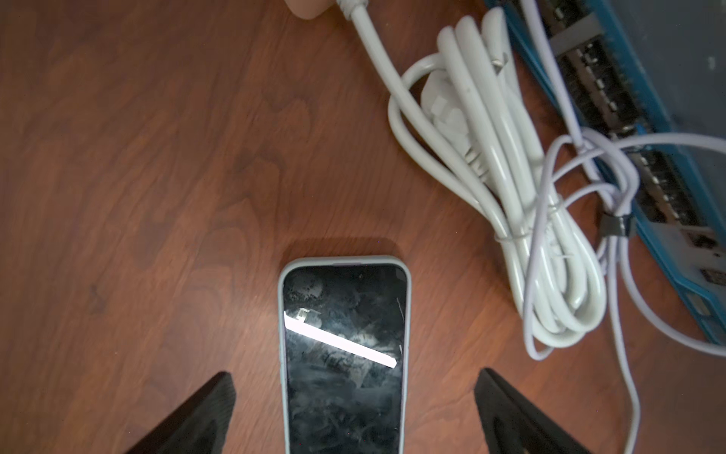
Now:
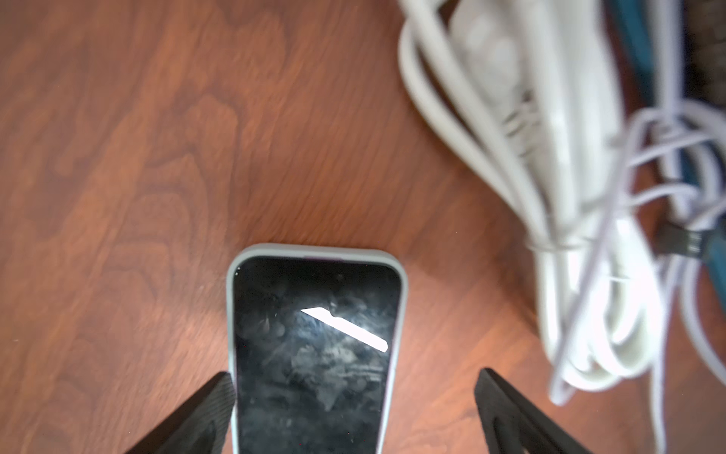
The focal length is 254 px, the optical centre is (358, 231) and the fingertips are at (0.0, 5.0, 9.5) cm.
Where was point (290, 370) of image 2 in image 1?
[327, 356]
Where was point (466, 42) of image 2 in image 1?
[432, 110]
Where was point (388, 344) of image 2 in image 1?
[401, 328]
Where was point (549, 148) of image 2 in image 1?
[493, 171]
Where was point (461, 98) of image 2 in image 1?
[433, 143]
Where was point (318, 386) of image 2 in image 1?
[350, 368]
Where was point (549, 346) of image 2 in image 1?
[520, 310]
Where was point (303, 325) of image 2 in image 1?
[335, 317]
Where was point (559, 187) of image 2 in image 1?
[505, 196]
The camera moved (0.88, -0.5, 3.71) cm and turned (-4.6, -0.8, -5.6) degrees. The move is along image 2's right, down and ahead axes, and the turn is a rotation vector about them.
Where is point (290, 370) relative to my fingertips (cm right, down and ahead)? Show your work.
In image 1: (327, 356)
Lens distortion: small
With the camera's turn undone = (327, 356) rotated by (4.6, 0.8, 5.6) degrees = (321, 328)
Shift in y = 328 - 370 = -42 px
Pixels from centre = 328 - 231 = 97 px
Depth = (focal length * move down - pixels from centre * move ahead) / shift = (254 * (-0.5) - 97 * 3.71) / (-42) = (-127 - 359.87) / (-42) = -486.87 / (-42) = 11.6 cm
Right of the camera ≈ -3.1 cm
Down from the camera ≈ 6.0 cm
Offset = (right, down, depth) - fingertips = (-3.1, 6.0, 11.6) - (0.0, 5.0, 9.5) = (-3.1, 1.0, 2.1) cm
Would closing now pinch that exact spot? maybe
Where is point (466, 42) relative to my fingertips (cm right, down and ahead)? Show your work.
In image 1: (432, 110)
Lens distortion: small
With the camera's turn undone = (432, 110) rotated by (4.6, 0.8, 5.6) degrees = (452, 92)
Shift in y = 92 - 42 = 50 px
Pixels from centre = 92 - 231 = -139 px
Depth = (focal length * move down - pixels from centre * move ahead) / shift = (254 * (-0.5) - (-139) * 3.71) / 50 = (-127 - (-515.69)) / 50 = 388.69 / 50 = 7.8 cm
Right of the camera ≈ 3.3 cm
Down from the camera ≈ -5.4 cm
Offset = (right, down, depth) - fingertips = (3.3, -5.4, 7.8) - (0.0, 5.0, 9.5) = (3.3, -10.4, -1.7) cm
Would closing now pinch that exact spot? no
